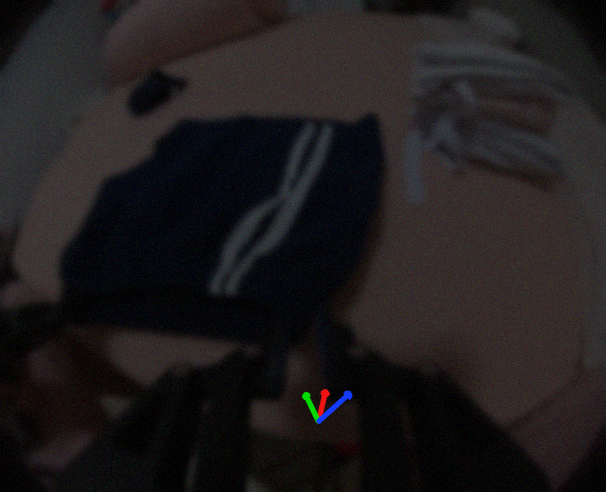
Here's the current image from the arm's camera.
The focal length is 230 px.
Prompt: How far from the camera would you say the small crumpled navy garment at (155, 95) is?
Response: ~377 millimetres

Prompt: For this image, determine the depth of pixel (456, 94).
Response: ~148 millimetres

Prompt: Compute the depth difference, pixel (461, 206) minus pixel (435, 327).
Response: ~37 millimetres

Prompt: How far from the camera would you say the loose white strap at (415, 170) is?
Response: ~220 millimetres

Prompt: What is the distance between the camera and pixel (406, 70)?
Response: ~345 millimetres

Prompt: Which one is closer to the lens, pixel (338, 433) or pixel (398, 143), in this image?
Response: Pixel (338, 433)

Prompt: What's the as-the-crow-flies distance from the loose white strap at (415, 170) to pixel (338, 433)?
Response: ~262 millimetres

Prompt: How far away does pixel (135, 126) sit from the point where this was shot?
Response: ~393 millimetres

